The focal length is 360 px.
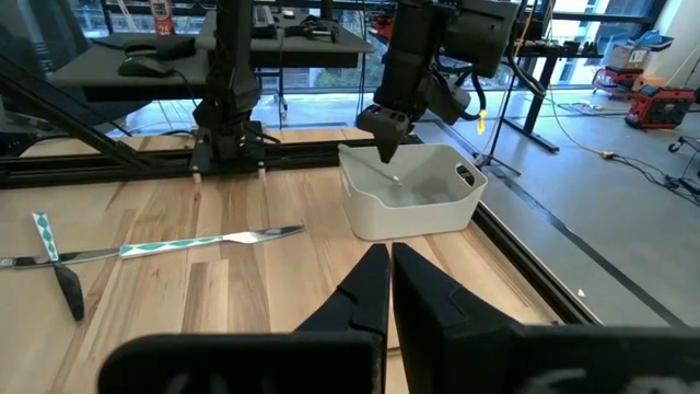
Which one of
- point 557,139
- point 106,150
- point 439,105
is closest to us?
point 439,105

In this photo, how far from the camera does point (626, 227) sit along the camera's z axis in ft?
7.01

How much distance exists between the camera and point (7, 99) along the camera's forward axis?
18.94 inches

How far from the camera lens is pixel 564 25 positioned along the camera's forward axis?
4.05 meters

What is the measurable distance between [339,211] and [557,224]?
197.9 cm

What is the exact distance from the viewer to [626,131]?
3.54 meters

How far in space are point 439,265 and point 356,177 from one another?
18.8 centimetres

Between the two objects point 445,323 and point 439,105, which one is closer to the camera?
point 445,323

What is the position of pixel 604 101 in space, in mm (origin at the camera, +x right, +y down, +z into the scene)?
(2994, -1159, 4236)

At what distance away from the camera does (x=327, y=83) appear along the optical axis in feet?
11.77

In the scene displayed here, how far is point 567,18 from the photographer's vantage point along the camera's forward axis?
4003 millimetres

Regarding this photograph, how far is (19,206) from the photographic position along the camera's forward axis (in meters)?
0.51

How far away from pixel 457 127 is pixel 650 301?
2066 millimetres

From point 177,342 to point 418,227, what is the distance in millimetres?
476

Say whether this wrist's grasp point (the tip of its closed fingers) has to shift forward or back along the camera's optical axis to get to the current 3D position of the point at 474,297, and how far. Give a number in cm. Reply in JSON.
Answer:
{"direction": "back", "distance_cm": 3.9}

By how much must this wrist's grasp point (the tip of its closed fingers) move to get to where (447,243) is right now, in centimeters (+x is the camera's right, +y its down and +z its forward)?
(11.9, 4.7, 39.4)

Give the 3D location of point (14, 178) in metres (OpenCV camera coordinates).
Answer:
(-0.525, -0.028, 0.539)

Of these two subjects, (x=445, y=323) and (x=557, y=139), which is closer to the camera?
(x=445, y=323)

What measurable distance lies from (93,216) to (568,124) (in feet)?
13.42

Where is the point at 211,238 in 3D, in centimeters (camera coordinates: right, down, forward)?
(-19.6, 5.5, 47.8)

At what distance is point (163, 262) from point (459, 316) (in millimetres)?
457

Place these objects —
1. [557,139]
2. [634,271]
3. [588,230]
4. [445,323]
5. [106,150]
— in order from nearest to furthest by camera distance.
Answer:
[445,323]
[106,150]
[634,271]
[588,230]
[557,139]

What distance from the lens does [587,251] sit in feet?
6.27

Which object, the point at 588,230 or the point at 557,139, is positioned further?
the point at 557,139

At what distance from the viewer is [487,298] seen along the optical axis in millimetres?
421

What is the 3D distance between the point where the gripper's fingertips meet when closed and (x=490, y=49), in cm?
34.6

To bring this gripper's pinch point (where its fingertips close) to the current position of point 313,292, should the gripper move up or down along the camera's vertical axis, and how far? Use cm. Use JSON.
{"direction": "down", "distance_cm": 9.2}
